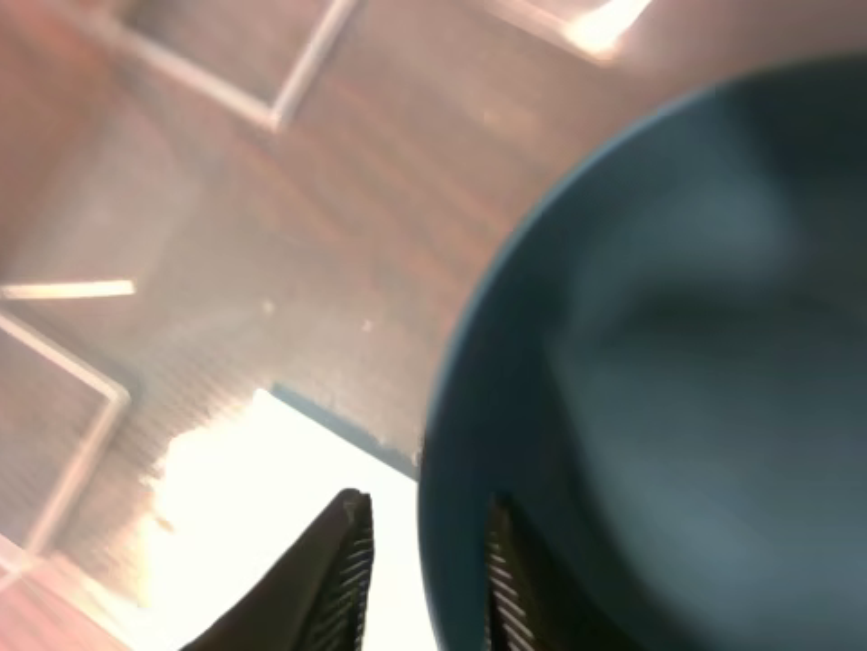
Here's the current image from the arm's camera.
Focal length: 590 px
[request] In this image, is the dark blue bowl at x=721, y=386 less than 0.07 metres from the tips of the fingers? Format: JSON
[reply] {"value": false}
